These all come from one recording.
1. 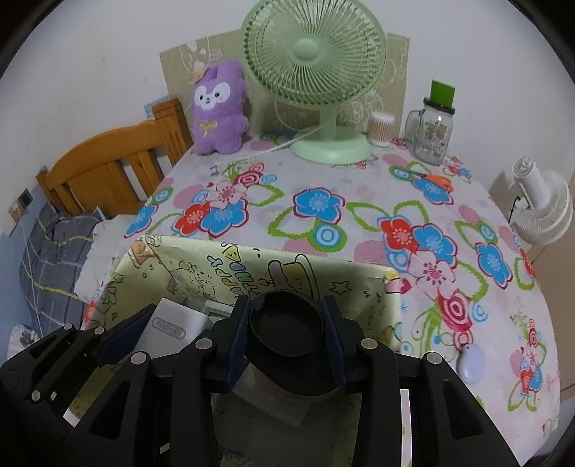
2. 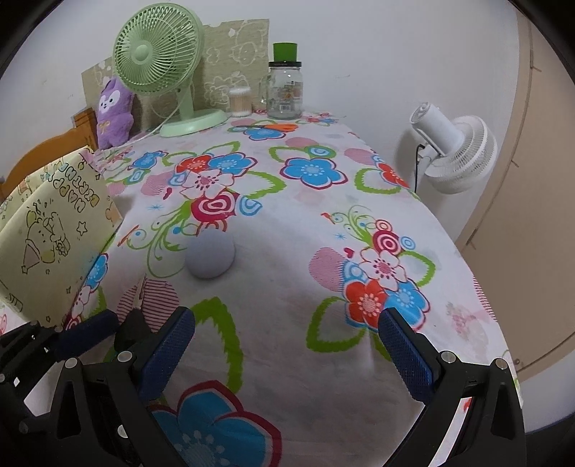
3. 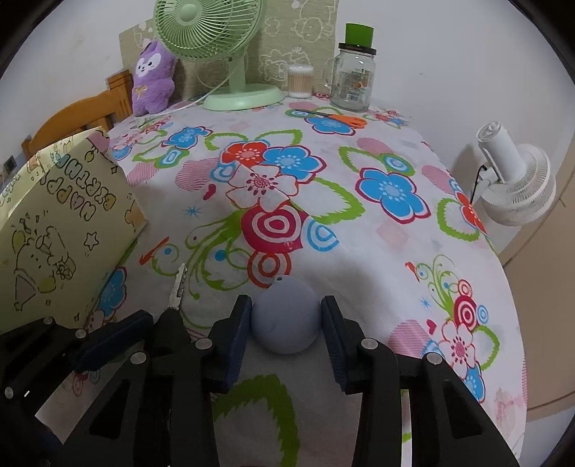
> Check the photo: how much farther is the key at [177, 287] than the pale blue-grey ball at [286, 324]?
25 mm
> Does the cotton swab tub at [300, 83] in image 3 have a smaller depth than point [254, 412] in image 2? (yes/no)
no
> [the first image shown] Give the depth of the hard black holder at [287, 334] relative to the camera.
111 mm
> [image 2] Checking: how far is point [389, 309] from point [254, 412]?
90 mm
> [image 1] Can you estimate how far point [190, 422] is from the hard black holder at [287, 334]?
74 mm
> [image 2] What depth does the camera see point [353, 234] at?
184 mm
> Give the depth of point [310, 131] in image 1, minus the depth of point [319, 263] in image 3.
244 mm
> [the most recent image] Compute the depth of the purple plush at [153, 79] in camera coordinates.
337 mm
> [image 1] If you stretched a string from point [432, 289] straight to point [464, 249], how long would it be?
101 mm
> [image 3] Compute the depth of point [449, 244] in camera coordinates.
160 mm
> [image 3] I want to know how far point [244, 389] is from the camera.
99 mm
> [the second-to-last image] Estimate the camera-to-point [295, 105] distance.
418 mm
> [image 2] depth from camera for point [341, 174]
258 mm
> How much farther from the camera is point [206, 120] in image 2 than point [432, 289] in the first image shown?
205 mm
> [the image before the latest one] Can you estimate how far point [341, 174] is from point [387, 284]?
161 mm
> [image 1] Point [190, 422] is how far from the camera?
41 mm
